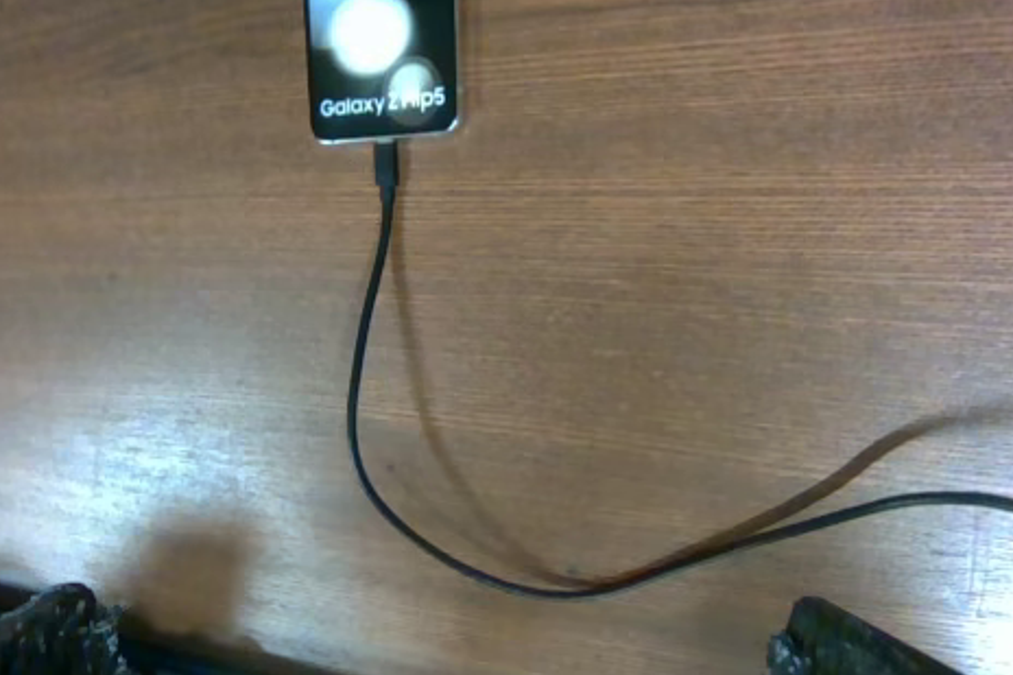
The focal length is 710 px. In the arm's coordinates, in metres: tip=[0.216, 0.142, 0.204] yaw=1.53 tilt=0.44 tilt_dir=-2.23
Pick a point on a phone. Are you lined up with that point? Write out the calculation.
Phone: pixel (383, 18)
Where the gripper would land: (636, 368)
Error right in the picture ≈ -0.110 m
Error up in the picture ≈ 0.143 m
Picture right, in the arm's axes = (cos(yaw), sin(yaw)) = (cos(1.53), sin(1.53)) = (0.041, 0.999)
Picture up, in the arm's axes = (-sin(yaw), cos(yaw)) = (-0.999, 0.041)
Move = error right · picture right + error up · picture up = -0.110 · (0.041, 0.999) + 0.143 · (-0.999, 0.041) = (-0.147, -0.104) m
Goal = tip + move = (0.216, 0.142) + (-0.147, -0.104) = (0.069, 0.038) m
Length of the move = √((-0.147)² + (-0.104)²) = 0.180 m
Lined up (within 0.02 m)? 0.180 ≥ 0.02, so no
